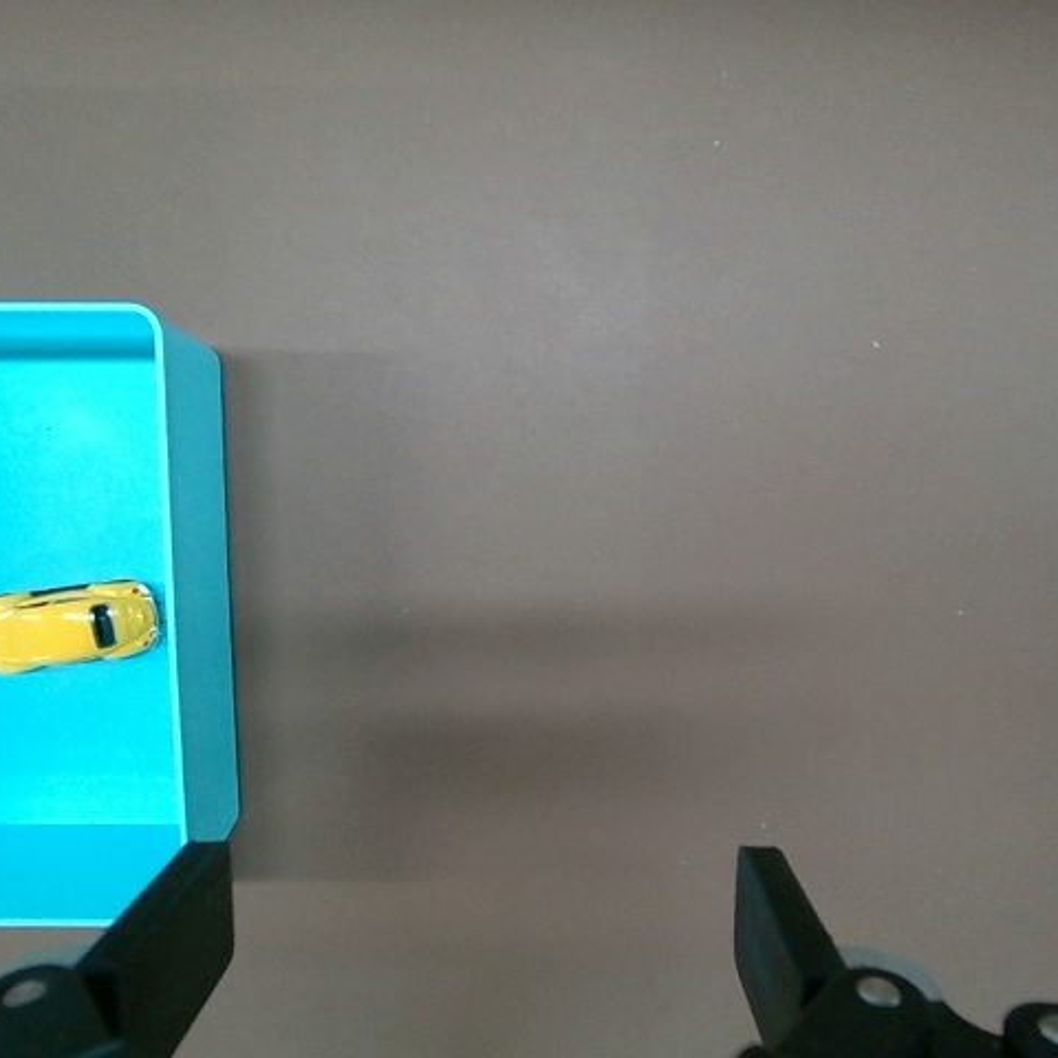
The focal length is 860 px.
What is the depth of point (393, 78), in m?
0.49
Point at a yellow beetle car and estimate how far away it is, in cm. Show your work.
Location: (82, 622)
Opposite edges: (61, 586), (72, 663)
Span in pixels = sqrt((72 - 61)^2 + (663 - 586)^2) = 78 px
Actual span: about 4.5 cm
Depth = focal length * actual span / span in pixels = 860 * 4.5 / 78 = 49.6 cm
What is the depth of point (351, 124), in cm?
49.2
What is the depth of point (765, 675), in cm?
53.4
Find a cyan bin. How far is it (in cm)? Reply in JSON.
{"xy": [23, 446], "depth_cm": 51.3}
